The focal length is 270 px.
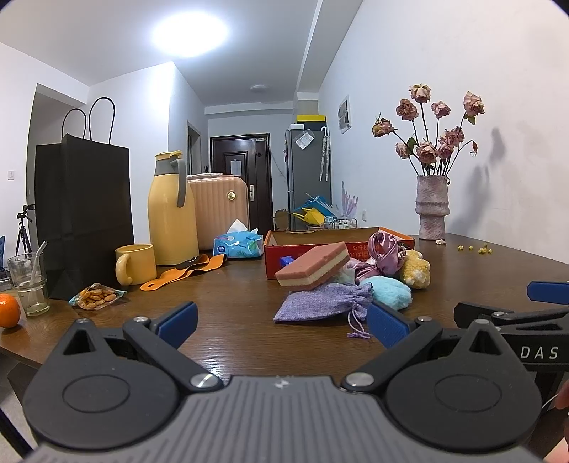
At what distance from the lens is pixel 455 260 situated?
0.58 m

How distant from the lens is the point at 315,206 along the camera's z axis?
3.05m

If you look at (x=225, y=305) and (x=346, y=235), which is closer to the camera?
(x=225, y=305)

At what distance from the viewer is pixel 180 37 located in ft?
6.71

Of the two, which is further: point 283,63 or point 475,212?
point 283,63

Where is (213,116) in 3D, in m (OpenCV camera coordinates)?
(-1.343, -2.324, 4.602)

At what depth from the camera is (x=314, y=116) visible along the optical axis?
10.795ft

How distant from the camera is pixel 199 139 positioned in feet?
13.64

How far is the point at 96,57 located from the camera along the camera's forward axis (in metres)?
1.92

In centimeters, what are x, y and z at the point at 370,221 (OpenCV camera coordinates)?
(70.7, -13.6, 207.1)

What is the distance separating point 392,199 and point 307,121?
7.013 ft

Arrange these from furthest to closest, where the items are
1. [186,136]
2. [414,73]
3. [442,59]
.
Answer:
1. [186,136]
2. [414,73]
3. [442,59]

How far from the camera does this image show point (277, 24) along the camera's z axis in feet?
6.72

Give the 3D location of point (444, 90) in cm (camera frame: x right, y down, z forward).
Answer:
(72.7, -66.7, 90.1)

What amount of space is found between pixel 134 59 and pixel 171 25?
2.638ft

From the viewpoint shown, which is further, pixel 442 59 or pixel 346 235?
pixel 442 59

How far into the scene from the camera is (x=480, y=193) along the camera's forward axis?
2.645 feet

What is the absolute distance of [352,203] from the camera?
2539 millimetres

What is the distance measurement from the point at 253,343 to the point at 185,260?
442mm

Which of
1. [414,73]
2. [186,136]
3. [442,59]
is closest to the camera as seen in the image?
[442,59]

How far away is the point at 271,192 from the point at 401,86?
150.86 inches

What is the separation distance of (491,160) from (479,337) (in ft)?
3.24

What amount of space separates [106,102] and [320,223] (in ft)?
10.27
